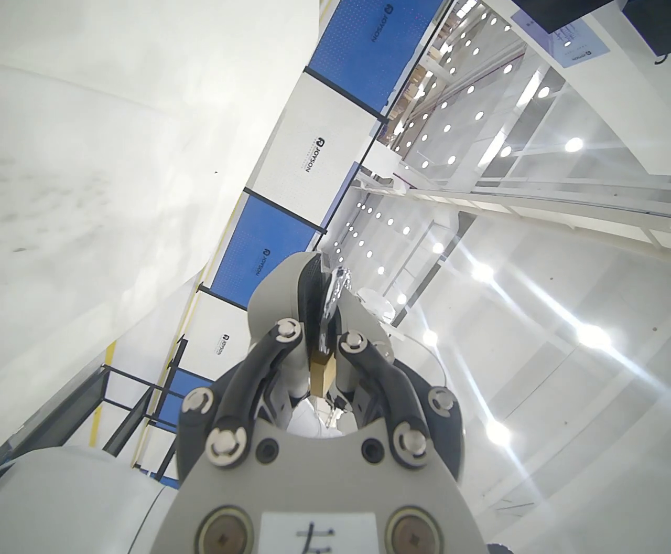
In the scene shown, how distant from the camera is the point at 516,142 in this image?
7.722 metres

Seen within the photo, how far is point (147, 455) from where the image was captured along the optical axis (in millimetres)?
5143

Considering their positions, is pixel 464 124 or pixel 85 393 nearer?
pixel 85 393

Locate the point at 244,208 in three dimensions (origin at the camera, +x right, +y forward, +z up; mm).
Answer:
(-1019, 3071, 862)

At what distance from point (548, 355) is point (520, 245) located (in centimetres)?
303.6

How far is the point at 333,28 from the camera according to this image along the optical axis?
230.6 cm

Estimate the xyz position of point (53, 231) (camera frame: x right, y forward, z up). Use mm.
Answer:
(-185, 157, 31)

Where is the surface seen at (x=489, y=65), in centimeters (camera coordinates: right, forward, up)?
(624.2, 892.2, 811.7)

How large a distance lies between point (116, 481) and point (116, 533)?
76 millimetres

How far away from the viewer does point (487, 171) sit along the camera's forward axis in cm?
849.9

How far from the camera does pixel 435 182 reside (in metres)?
9.983

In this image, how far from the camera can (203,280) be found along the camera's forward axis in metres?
3.501

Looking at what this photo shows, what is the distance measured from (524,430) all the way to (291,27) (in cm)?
821.7

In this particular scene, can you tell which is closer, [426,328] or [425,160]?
[426,328]

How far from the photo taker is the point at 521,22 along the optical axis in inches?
82.39

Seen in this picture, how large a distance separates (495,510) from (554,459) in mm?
1902

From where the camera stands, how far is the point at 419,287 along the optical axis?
9.790 meters

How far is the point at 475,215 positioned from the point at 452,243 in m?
1.189

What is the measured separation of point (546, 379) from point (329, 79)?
7.508 metres

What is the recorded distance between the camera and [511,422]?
593.9cm

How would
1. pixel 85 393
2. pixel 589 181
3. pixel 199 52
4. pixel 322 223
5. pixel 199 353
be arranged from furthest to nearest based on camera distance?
pixel 589 181
pixel 199 353
pixel 322 223
pixel 85 393
pixel 199 52

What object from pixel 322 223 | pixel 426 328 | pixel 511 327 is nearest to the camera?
pixel 322 223

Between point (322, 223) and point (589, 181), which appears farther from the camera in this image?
point (589, 181)
